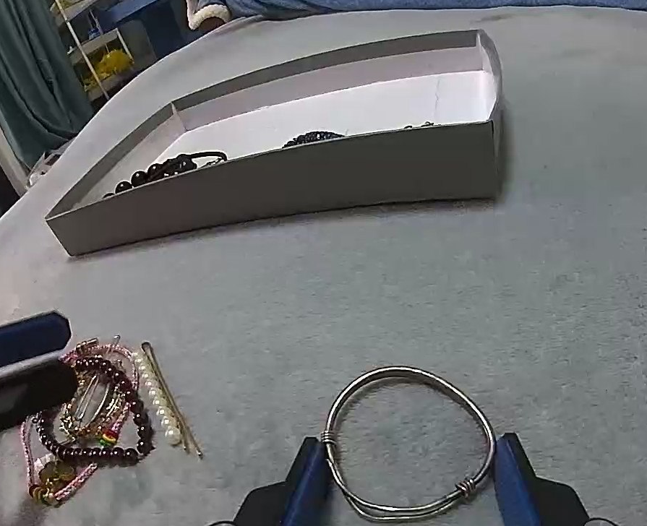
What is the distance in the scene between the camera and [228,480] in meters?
0.120

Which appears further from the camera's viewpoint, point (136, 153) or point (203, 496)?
point (136, 153)

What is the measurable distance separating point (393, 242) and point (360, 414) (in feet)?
0.263

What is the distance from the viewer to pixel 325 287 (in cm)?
17.3

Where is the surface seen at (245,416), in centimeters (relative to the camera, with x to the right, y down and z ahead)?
(-2.7, 4.9, 13.7)

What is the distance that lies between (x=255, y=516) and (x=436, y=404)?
0.063 meters

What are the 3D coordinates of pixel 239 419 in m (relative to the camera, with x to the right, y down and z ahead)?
(-0.029, 0.049, 0.137)

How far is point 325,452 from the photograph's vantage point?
112 millimetres

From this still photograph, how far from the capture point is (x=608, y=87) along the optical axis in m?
0.267

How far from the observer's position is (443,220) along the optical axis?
18.4 cm

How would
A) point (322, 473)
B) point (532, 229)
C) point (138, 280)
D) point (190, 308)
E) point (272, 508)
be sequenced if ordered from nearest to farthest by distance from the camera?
point (272, 508)
point (322, 473)
point (532, 229)
point (190, 308)
point (138, 280)

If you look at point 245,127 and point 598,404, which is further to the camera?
point 245,127

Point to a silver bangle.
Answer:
(410, 376)

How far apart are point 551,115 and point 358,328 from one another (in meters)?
0.194

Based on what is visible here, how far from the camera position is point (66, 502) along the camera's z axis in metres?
0.131

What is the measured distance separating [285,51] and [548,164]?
0.535m

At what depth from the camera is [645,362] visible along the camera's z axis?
104mm

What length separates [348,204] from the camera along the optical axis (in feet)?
0.685
